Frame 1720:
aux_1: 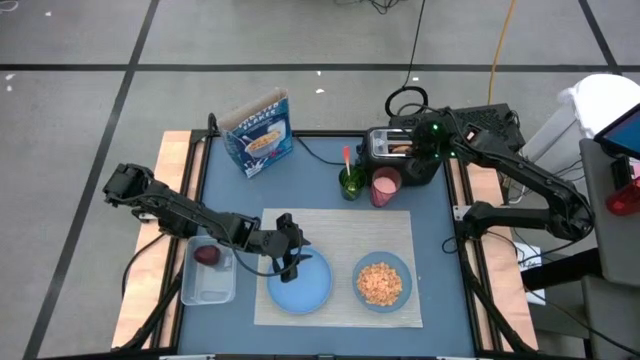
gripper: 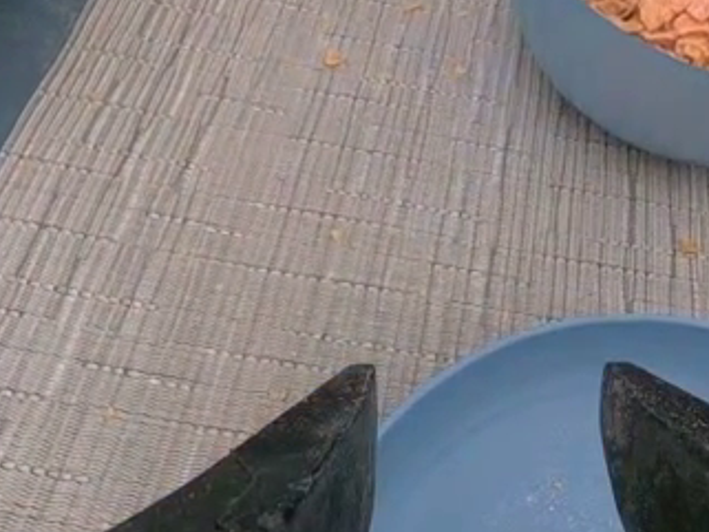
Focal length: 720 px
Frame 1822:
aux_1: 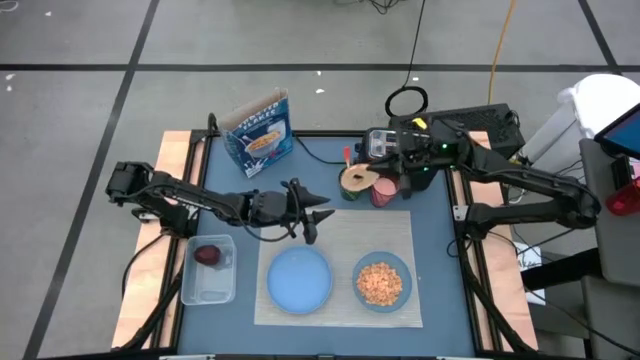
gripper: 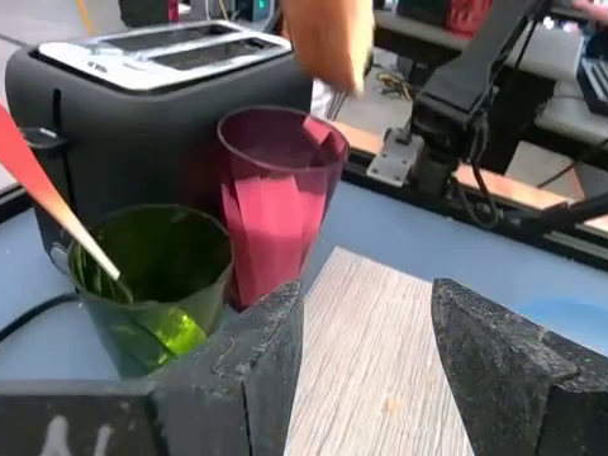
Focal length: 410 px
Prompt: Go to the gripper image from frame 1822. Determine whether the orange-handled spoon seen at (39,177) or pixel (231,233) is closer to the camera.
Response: It looks like the orange-handled spoon seen at (39,177) is nearer.

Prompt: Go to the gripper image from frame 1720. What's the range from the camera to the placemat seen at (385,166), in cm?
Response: Close to 25.7 cm.

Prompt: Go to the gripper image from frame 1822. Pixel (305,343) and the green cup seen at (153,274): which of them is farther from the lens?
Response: Pixel (305,343), by depth.

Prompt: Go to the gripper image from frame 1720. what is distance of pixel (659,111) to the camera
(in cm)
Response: Its depth is about 21.9 cm.

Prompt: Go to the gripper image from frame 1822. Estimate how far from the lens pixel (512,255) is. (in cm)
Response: Depth: 46.6 cm.

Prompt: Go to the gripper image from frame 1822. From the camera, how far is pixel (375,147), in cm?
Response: That's 60.5 cm.

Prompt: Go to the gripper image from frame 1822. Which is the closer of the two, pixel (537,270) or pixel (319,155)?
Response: Closer: pixel (319,155)

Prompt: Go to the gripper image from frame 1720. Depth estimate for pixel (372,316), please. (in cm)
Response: Looks like 22.8 cm.

